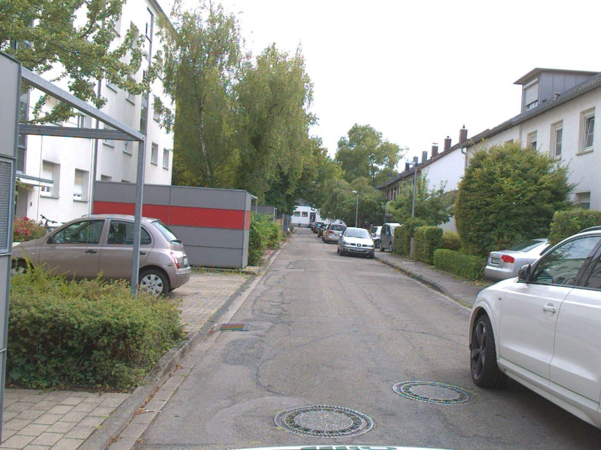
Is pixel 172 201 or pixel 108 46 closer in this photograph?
pixel 108 46

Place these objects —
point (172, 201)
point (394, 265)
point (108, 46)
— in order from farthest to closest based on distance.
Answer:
point (394, 265)
point (172, 201)
point (108, 46)

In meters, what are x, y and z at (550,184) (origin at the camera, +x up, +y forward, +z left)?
(1.13, 17.50, -7.28)

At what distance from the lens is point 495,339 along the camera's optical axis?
5.72 metres

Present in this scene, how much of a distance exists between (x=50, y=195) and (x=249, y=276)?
459 inches

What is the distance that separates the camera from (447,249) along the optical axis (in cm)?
2161

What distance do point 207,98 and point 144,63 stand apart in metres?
25.9

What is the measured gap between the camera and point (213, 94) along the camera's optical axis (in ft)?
102

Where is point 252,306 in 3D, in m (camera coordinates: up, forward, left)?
(-1.42, 11.05, 0.86)

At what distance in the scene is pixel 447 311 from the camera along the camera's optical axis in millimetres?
11661

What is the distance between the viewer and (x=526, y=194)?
704 inches

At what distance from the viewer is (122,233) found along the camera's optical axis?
41.6 feet

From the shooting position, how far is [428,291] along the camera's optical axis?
49.9 ft

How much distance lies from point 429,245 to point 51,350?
2103cm

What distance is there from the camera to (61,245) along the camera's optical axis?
37.5ft

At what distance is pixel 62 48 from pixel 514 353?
5.06 metres

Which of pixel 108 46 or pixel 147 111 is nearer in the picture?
pixel 108 46

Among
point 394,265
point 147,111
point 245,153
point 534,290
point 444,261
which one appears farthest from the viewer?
point 147,111

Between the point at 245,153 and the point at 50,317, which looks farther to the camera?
the point at 245,153

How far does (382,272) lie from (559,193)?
6.03m

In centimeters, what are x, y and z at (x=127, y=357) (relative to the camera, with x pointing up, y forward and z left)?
(-116, 559, 158)

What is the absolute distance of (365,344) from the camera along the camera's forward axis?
7706mm

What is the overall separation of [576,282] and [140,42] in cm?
491
